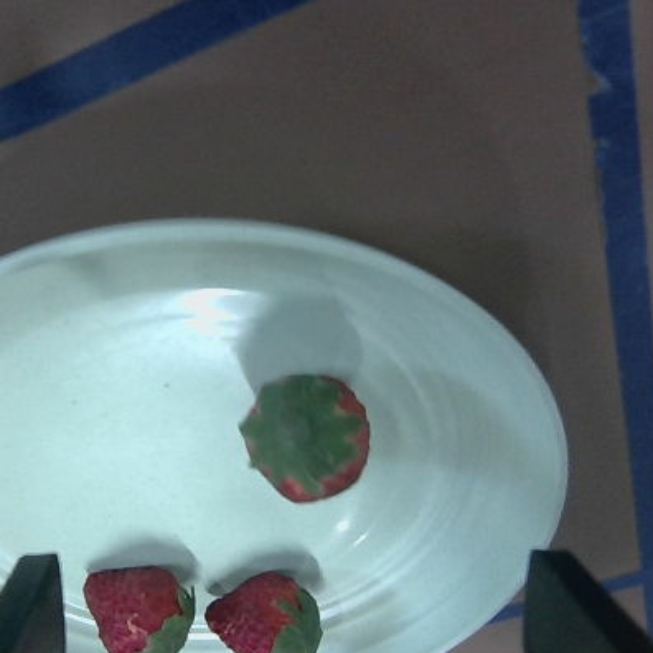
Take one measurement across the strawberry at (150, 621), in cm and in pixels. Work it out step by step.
Actual span ≈ 3.0 cm
Endpoints: (96, 621), (192, 621)
Span in the image = 192 - 96 = 96 px
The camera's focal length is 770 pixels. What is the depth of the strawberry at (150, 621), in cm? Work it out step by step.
Distance from the camera = focal length * actual span / span in the image = 770 * 3.0 / 96 = 24.1 cm
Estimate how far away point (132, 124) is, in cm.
15.9
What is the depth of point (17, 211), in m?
0.171
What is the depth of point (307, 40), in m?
0.150
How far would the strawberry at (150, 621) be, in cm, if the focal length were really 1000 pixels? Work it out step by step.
Distance from the camera = focal length * actual span / span in the image = 1000 * 3.0 / 96 = 31.2 cm
